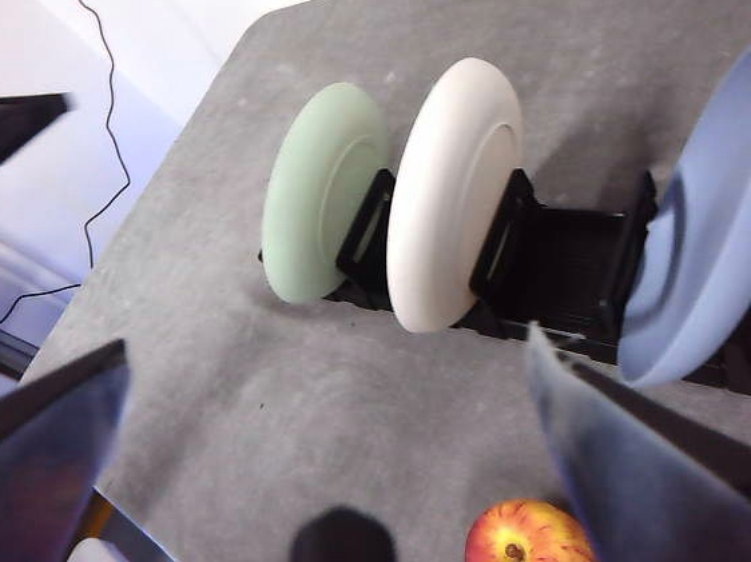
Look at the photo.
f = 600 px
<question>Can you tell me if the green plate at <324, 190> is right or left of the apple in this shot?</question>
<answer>Left</answer>
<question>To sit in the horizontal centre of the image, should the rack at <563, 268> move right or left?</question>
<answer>Left</answer>
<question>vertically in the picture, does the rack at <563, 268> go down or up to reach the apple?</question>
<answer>Down</answer>
